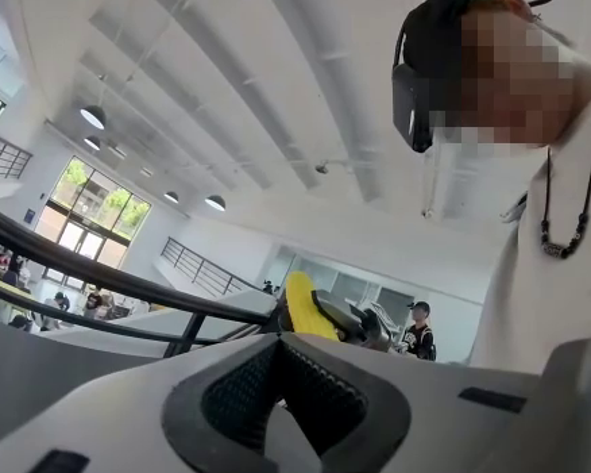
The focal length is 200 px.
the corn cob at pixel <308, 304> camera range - 27.6 centimeters
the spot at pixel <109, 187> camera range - 374.8 centimeters
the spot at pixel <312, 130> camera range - 265.3 centimeters
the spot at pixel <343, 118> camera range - 235.6 centimeters
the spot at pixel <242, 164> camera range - 362.6 centimeters
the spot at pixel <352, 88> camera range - 201.4 centimeters
